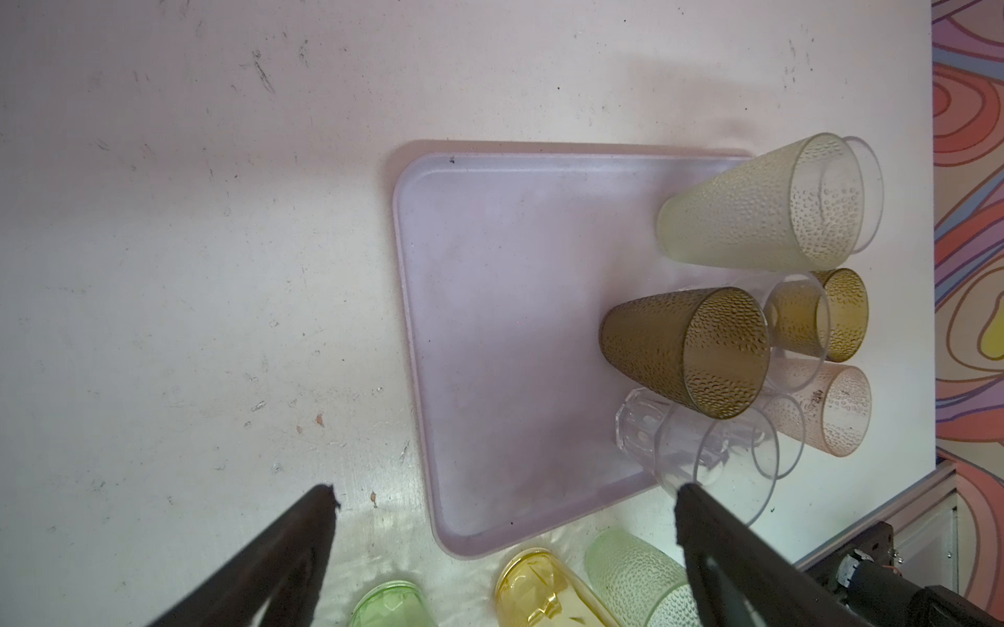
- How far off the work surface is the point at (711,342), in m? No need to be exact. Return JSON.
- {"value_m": 0.09}
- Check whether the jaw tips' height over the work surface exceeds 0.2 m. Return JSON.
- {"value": false}
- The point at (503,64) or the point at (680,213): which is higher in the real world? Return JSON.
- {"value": "point at (680,213)"}
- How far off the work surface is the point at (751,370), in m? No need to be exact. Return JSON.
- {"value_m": 0.09}
